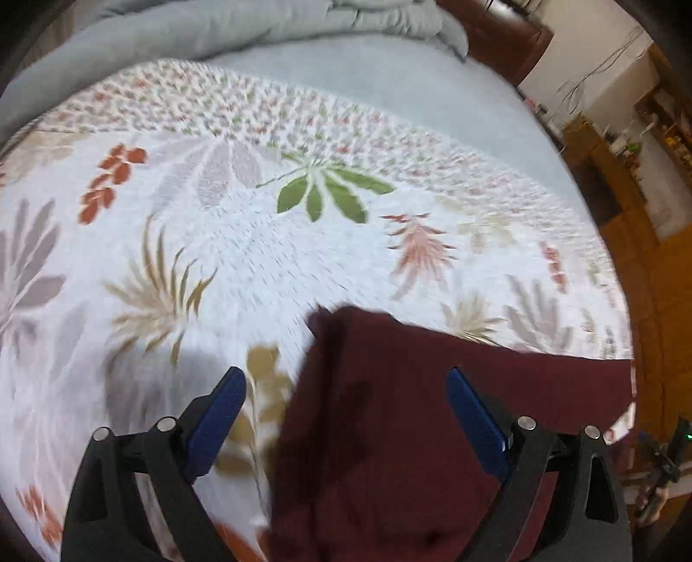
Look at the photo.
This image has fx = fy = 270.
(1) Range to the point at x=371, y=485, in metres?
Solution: 0.145m, roughly.
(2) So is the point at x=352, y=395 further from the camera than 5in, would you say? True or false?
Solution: true
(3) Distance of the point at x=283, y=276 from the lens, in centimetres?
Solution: Roughly 18.9cm from the viewpoint.
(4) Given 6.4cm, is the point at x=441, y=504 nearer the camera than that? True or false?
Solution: false
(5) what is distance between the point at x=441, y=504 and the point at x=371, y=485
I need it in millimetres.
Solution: Best guess: 67mm.
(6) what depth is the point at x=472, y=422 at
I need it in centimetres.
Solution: About 8.5cm.
